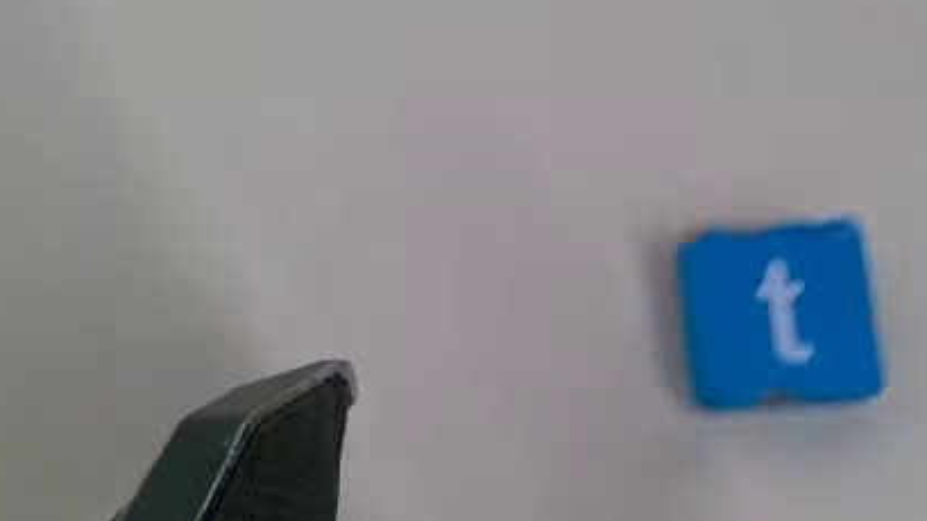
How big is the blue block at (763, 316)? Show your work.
Real size ≈ 3.0 cm
Endpoints: (685, 323), (870, 308)
Size in pixels = √((870 − 685)² + (323 − 308)²) = 186 px
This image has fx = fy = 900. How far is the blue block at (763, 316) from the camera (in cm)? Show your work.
Distance = focal length × real size ÷ size in pixels = 900 × 3.0 ÷ 186 = 14.5 cm
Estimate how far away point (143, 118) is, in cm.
15.6
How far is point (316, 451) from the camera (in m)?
0.088
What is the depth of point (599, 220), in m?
0.156
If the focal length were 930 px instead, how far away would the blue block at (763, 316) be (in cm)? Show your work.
Distance = focal length × real size ÷ size in pixels = 930 × 3.0 ÷ 186 = 15.0 cm
